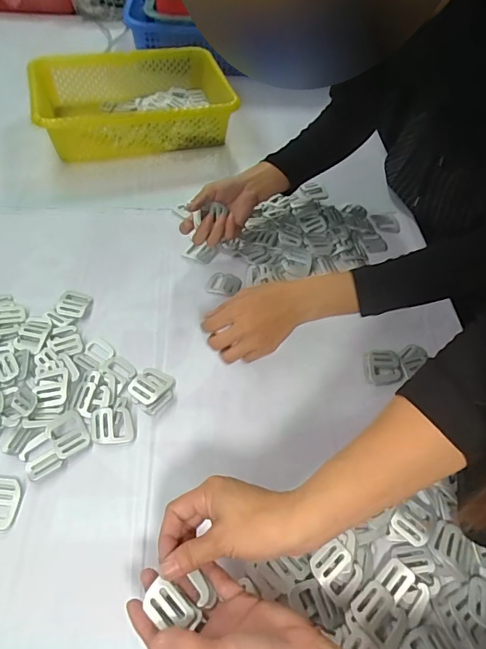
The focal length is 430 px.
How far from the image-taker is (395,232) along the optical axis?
2.397 feet

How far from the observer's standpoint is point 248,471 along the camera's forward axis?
462 millimetres

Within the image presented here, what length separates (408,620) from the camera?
0.389m

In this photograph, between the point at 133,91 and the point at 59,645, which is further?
the point at 133,91

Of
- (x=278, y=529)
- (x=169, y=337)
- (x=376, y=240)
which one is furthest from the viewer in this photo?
(x=376, y=240)

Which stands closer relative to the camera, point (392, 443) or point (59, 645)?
point (392, 443)

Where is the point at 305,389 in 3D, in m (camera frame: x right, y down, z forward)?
(0.078, 0.081, 0.543)

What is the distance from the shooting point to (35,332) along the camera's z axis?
547 mm

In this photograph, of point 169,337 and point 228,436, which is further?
point 169,337

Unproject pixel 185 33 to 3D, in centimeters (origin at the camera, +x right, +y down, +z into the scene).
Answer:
(-12.9, -65.1, 97.4)

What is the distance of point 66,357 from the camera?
52.6 centimetres

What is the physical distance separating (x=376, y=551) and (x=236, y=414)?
19.9cm

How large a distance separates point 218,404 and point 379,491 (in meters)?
0.243

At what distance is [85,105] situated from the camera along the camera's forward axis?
93.6cm

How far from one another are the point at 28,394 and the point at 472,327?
458 mm

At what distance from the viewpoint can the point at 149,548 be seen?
41.5 cm

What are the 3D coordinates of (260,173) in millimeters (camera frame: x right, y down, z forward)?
(25, -225, 648)

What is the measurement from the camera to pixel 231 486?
0.334m

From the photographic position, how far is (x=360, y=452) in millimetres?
319

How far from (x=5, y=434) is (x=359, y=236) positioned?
0.577 m

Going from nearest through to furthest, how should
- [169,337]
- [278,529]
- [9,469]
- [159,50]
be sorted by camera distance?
[278,529]
[9,469]
[169,337]
[159,50]

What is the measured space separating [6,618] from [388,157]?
0.883 meters

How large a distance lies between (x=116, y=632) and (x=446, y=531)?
324mm
